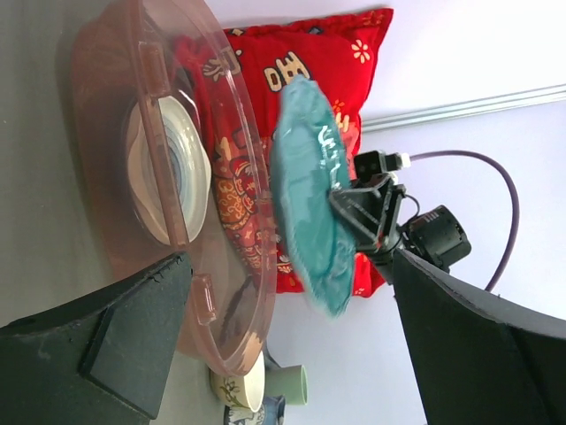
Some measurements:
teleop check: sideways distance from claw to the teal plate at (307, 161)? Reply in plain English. The left/right displacement of the teal plate at (307, 161) relative to the tool tip is 0.6 inches to the right.
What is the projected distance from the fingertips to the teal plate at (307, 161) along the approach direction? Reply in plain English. In the gripper's forward direction, the gap from the tips to the teal plate at (307, 161) measures 6.0 inches.
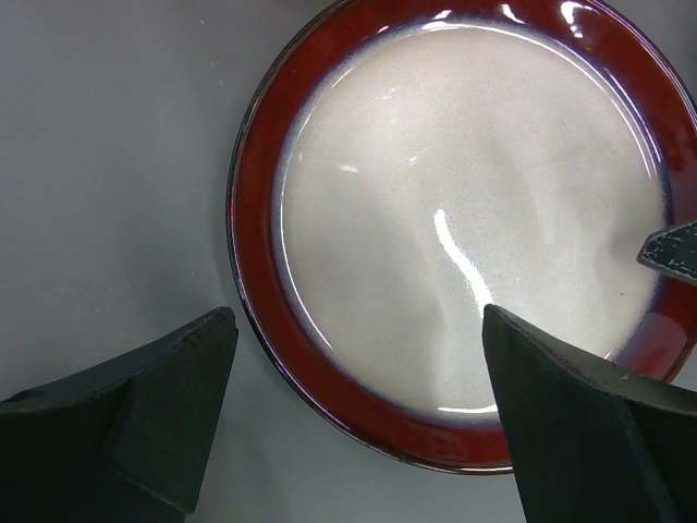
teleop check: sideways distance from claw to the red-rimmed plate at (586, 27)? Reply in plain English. The left/right displacement of the red-rimmed plate at (586, 27) relative to the tool tip is 3.8 inches to the right.
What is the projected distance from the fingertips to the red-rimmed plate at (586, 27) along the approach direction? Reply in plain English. In the gripper's forward direction, the gap from the tips to the red-rimmed plate at (586, 27) measures 4.4 inches.
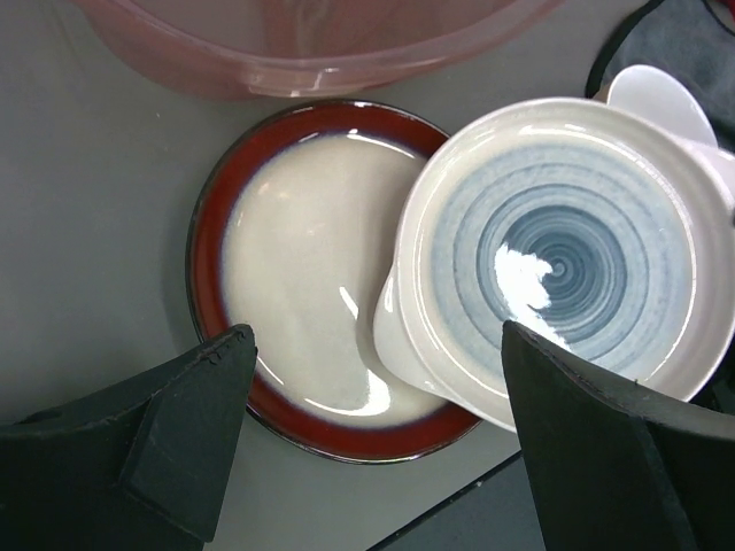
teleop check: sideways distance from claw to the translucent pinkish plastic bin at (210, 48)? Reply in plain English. The left/right displacement of the translucent pinkish plastic bin at (210, 48) relative to the tool tip is 2.2 inches to the left.
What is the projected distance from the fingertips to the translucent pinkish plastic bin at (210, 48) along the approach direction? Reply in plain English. In the gripper's forward direction, the gap from the tips to the translucent pinkish plastic bin at (210, 48) measures 2.7 inches.
